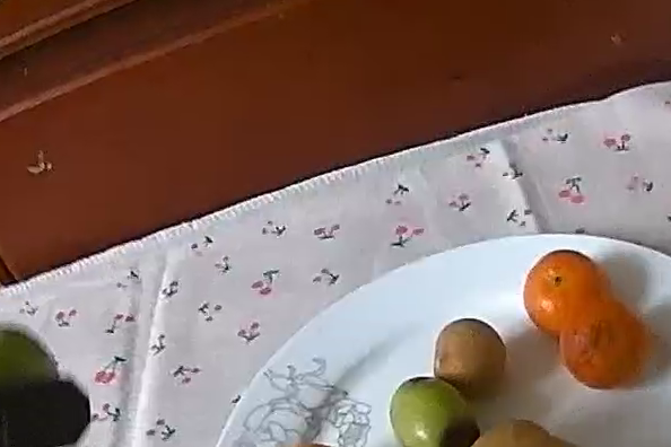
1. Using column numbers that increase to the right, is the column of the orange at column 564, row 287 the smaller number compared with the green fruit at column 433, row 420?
No.
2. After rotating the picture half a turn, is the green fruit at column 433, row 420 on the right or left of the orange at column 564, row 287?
Right.
